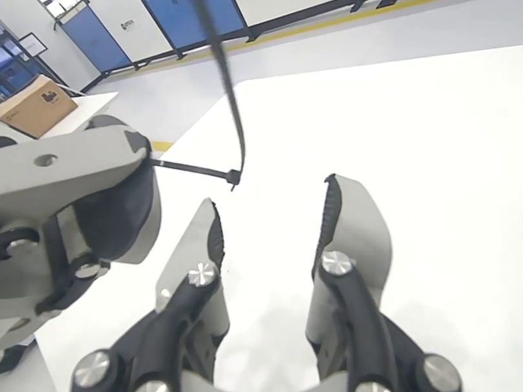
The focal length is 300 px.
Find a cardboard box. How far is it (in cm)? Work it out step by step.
Position in the image: (36, 108)
Edge pixels: (19, 91), (49, 128)
Size in the image = √((49 − 19)² + (128 − 91)²) = 48 px
True size ≈ 22.9 cm
Depth = focal length × true size / size in the image = 300 × 22.9 / 48 = 143.1 cm
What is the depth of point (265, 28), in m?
2.74
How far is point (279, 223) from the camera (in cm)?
32.7
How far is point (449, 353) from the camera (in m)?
0.19
